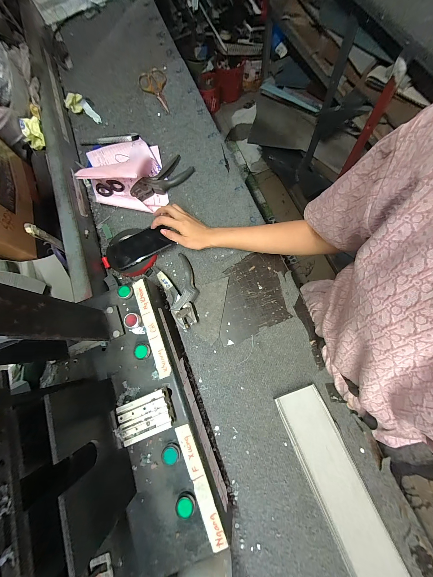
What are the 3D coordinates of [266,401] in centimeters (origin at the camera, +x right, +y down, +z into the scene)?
(10.0, 22.6, 41.4)

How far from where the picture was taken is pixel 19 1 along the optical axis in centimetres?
65.3

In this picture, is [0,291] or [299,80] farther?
[299,80]

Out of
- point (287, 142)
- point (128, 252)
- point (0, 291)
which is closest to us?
point (0, 291)

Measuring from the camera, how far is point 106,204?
0.544 metres

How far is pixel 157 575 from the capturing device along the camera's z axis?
0.300 meters

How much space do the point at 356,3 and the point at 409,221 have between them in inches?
33.12

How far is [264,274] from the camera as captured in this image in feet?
1.593

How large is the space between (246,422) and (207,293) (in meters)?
0.276

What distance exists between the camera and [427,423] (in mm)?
201

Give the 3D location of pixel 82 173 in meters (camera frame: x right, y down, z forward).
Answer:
(-0.320, -0.274, 0.491)

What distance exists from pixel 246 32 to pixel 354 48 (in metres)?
1.292

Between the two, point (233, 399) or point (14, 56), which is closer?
point (233, 399)

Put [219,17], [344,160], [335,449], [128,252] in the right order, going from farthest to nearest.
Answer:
[219,17]
[344,160]
[128,252]
[335,449]

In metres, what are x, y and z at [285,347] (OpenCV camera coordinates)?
(0.148, 0.126, 0.439)

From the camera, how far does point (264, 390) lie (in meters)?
0.420

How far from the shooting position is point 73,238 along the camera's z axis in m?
0.450

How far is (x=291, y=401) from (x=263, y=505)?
0.187 meters

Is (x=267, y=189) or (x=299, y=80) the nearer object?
(x=299, y=80)

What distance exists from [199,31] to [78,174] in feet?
5.625

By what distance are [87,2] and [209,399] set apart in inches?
51.30

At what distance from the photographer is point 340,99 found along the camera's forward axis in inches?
30.72

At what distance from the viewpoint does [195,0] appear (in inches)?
48.43
